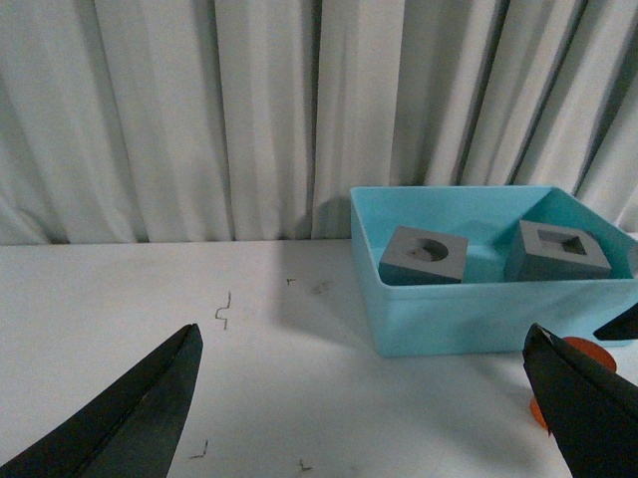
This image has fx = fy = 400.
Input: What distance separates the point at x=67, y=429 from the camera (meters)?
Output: 0.065 meters, roughly.
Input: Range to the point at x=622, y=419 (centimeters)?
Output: That's 7.1 centimeters.
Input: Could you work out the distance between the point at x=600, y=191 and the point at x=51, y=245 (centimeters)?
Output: I'd say 87.1 centimeters.
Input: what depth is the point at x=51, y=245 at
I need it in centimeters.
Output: That's 61.9 centimeters.
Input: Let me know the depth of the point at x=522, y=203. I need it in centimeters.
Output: Maybe 60.0 centimeters.
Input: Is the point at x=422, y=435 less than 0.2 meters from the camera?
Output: no
